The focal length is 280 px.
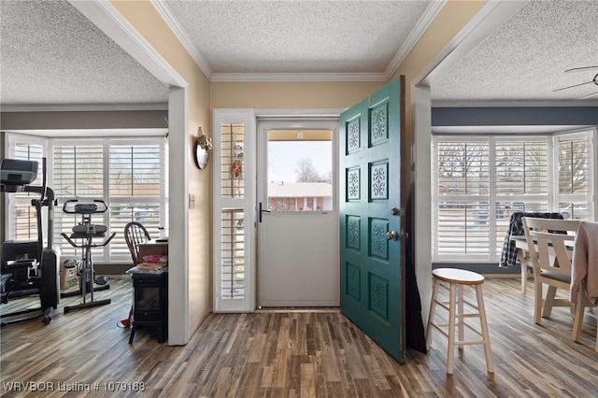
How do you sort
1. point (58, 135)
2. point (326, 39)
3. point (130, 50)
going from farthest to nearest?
point (58, 135) > point (326, 39) > point (130, 50)

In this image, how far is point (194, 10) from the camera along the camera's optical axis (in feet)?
6.81

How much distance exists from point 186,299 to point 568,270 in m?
3.35

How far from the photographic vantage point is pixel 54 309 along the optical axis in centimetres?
315

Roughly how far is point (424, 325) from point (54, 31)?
3.78 m

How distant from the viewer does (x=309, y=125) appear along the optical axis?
3264 millimetres

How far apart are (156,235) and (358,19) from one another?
157 inches

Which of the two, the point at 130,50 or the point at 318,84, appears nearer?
the point at 130,50

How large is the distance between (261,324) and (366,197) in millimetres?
1593

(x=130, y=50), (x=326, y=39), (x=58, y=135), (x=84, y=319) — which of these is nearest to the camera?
(x=130, y=50)

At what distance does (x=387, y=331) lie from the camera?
222cm

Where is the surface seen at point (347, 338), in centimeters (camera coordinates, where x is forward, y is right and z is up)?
(246, 42, -121)

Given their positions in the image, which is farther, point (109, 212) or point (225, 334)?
point (109, 212)

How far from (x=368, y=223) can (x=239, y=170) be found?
4.79 ft

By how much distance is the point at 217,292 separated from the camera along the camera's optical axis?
119 inches

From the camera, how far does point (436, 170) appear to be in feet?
14.1

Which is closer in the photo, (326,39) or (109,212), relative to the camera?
(326,39)

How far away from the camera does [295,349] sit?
2.28 metres

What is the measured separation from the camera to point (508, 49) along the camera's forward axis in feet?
8.59

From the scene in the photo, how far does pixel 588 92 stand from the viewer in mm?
3672

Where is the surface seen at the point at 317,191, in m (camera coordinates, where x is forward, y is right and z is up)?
(3.27, 0.21, 0.08)

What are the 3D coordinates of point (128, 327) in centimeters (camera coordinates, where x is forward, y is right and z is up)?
(271, -163, -123)

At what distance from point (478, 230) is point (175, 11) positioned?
15.3 ft
